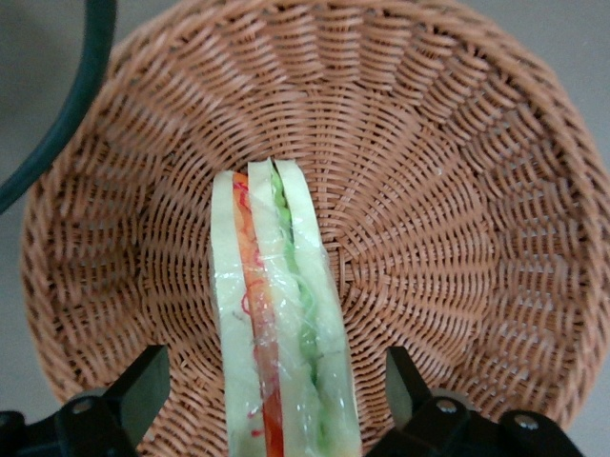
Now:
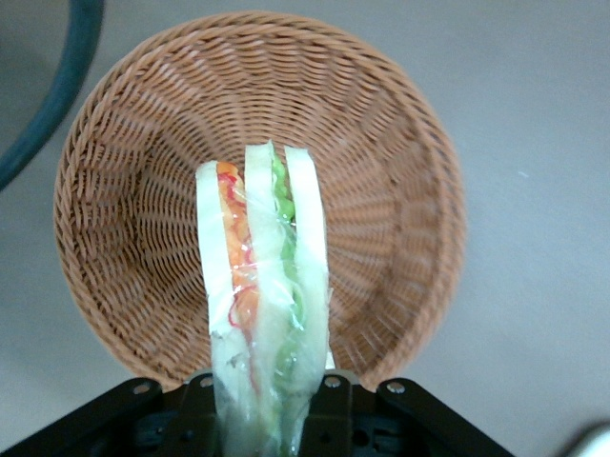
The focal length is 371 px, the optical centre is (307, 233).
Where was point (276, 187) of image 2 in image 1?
moved
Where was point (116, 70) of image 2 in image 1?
[142, 38]
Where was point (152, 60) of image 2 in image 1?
[196, 28]
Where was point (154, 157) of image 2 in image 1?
[176, 166]
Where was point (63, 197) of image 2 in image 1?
[38, 216]
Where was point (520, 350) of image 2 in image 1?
out of view
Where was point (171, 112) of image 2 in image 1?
[207, 107]
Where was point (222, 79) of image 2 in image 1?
[286, 69]
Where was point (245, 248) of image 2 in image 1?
moved
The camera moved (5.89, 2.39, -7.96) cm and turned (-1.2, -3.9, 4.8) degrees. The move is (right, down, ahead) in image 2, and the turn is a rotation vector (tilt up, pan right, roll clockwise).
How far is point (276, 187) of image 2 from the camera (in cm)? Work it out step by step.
In image 1: it moved, so can't triangulate
Estimated depth ~ 12.1 cm
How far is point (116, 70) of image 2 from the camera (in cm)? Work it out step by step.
In image 1: (142, 38)
Lens distortion: small
Corrected for the turn = (142, 38) rotated by (1.2, 3.9, -4.8) degrees = (154, 47)
Disparity in x = 154 - 116 = 38 px
Pixels from centre = 154 - 307 = -153 px
Depth = (focal length * move right - pixels from centre * move ahead) / disparity = (371 * 5.89 - (-153) * (-7.96)) / 38 = (2185.19 - 1217.88) / 38 = 967.31 / 38 = 25.5 cm
